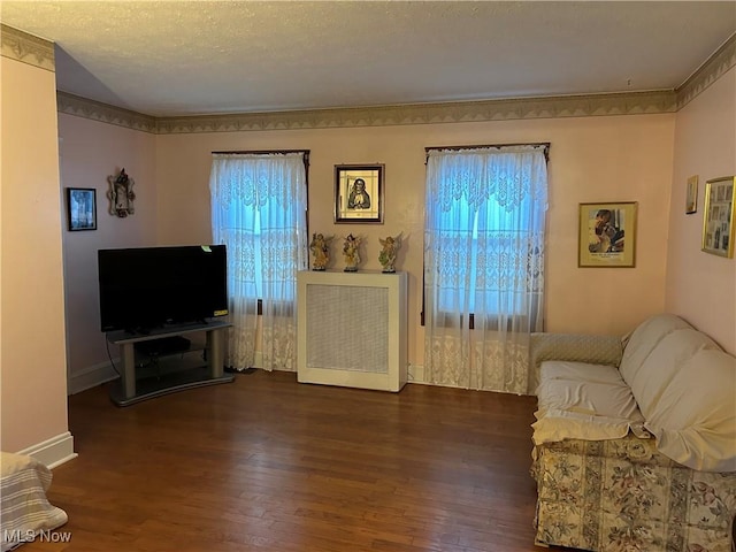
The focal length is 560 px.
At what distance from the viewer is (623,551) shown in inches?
97.1

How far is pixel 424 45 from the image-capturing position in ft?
10.3

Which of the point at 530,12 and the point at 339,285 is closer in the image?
the point at 530,12

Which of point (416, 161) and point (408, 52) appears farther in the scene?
point (416, 161)

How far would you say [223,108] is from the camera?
5.02 meters

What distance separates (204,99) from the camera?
4.62m

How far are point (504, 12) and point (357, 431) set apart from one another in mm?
2776

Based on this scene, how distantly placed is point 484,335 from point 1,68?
12.5ft

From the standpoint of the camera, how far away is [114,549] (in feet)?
8.38

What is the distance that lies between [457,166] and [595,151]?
43.0 inches

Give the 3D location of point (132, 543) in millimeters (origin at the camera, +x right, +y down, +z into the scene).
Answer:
(-1095, 1245, 2598)

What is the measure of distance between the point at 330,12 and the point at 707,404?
8.12 ft

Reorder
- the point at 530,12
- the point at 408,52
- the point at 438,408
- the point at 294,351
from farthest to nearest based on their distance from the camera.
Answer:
the point at 294,351, the point at 438,408, the point at 408,52, the point at 530,12

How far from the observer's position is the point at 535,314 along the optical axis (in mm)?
4645

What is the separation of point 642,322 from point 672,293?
319 mm

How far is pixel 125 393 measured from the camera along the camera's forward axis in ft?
14.6

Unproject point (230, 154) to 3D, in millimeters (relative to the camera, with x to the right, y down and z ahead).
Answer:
(-1311, -1157, 5320)

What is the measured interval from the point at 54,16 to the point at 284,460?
274 centimetres

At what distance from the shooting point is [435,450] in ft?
11.9

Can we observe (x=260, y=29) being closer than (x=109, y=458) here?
Yes

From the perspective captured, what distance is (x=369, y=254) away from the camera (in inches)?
201

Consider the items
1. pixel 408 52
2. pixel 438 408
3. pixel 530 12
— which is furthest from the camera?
pixel 438 408

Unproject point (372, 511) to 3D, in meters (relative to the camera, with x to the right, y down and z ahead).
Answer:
(0.02, 1.21, 2.88)
